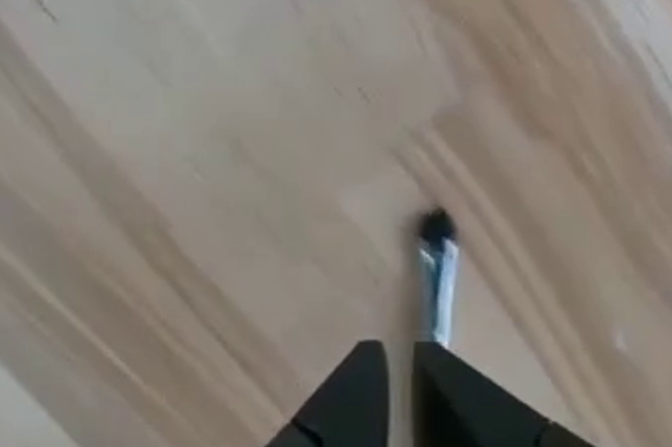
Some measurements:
Would lining up on the brush at (x=438, y=275) mean heading right? Return a boolean.

true

How far must the end effector move forward until its tips are level with the brush at (x=438, y=275) (mm)?

about 50 millimetres

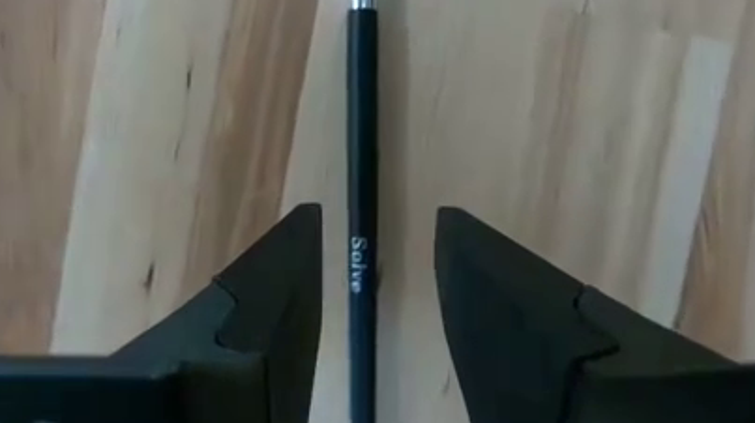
How far must the end effector move forward until its tips are level with the thin black brush at (x=360, y=72) (mm)?

about 25 millimetres

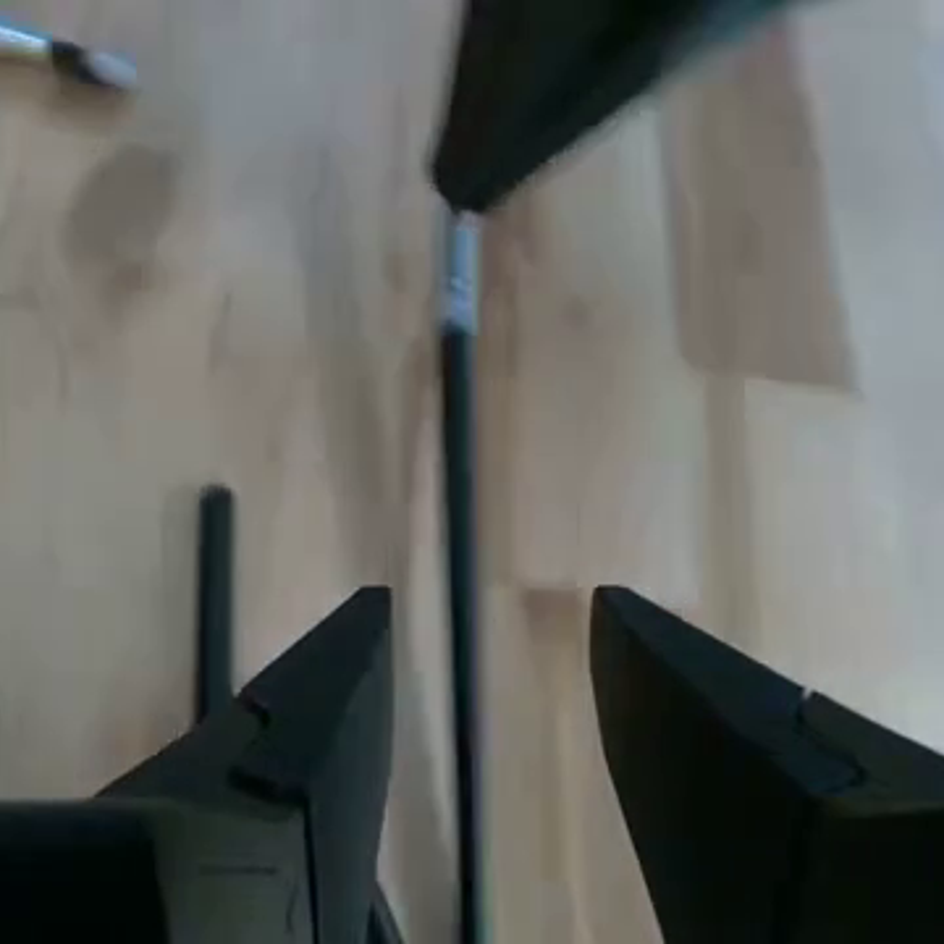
How far must the end effector move forward until its tips are level with the handle at (x=460, y=528) (mm)?

about 38 millimetres

